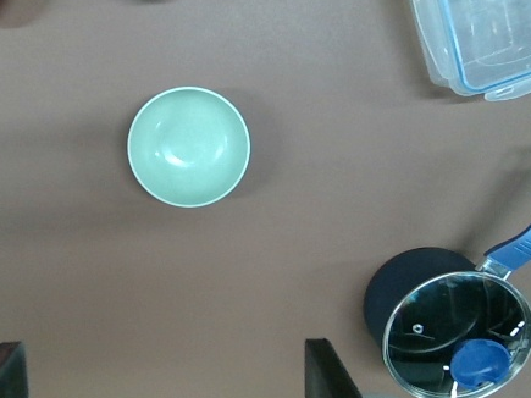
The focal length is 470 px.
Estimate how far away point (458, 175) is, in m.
0.573
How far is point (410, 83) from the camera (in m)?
0.548
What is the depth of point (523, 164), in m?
0.568
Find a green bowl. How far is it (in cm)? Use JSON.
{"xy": [188, 138], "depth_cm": 55.9}
